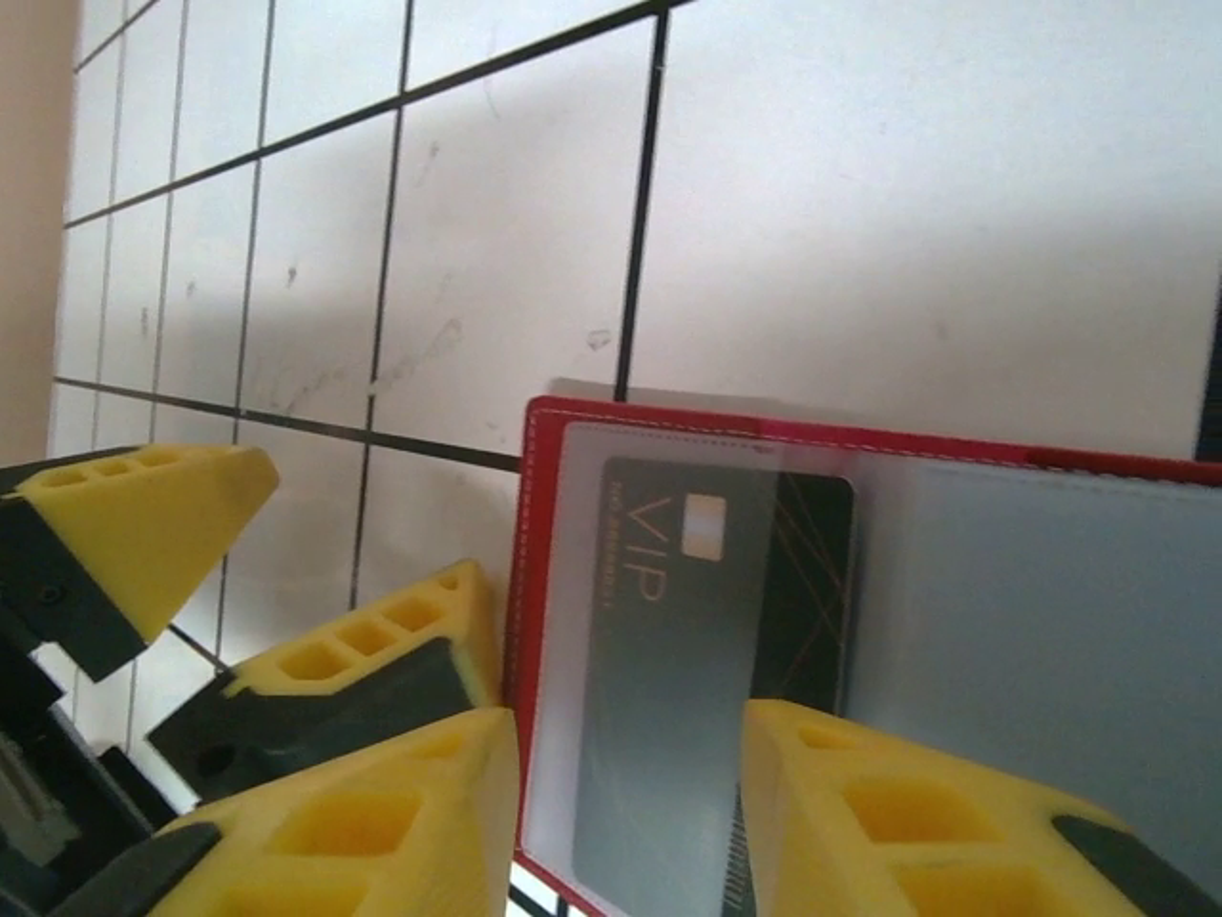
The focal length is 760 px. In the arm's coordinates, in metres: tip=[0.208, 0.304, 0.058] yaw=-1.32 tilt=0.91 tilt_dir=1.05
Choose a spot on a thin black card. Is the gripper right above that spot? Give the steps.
Thin black card: at (716, 631)
Where the gripper would land: (801, 694)
Offset right in the picture ≈ -0.016 m
Offset up in the picture ≈ 0.009 m
Picture right, in the arm's axes = (cos(yaw), sin(yaw)) = (cos(-1.32), sin(-1.32)) = (0.248, -0.969)
Picture up, in the arm's axes = (-sin(yaw), cos(yaw)) = (0.969, 0.248)
Move = offset right × picture right + offset up × picture up = -0.016 × (0.248, -0.969) + 0.009 × (0.969, 0.248) = (0.005, 0.018) m
New position = tip + move = (0.208, 0.304) + (0.005, 0.018) = (0.213, 0.322) m
Length of the move = √(0.005² + 0.018²) = 0.019 m
Lined up (within 0.02 m)? 0.019 < 0.02, so yes
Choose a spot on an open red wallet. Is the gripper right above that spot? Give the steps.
Open red wallet: at (1032, 612)
Where the gripper would land: (801, 694)
Offset right in the picture ≈ 0.035 m
Offset up in the picture ≈ 0.014 m
Picture right, in the arm's axes = (cos(yaw), sin(yaw)) = (cos(-1.32), sin(-1.32)) = (0.248, -0.969)
Picture up, in the arm's axes = (-sin(yaw), cos(yaw)) = (0.969, 0.248)
Move = offset right × picture right + offset up × picture up = 0.035 × (0.248, -0.969) + 0.014 × (0.969, 0.248) = (0.022, -0.030) m
New position = tip + move = (0.208, 0.304) + (0.022, -0.030) = (0.230, 0.274) m
Length of the move = √(0.022² + (-0.030)²) = 0.037 m
Lined up (within 0.02 m)? 0.037 ≥ 0.02, so no
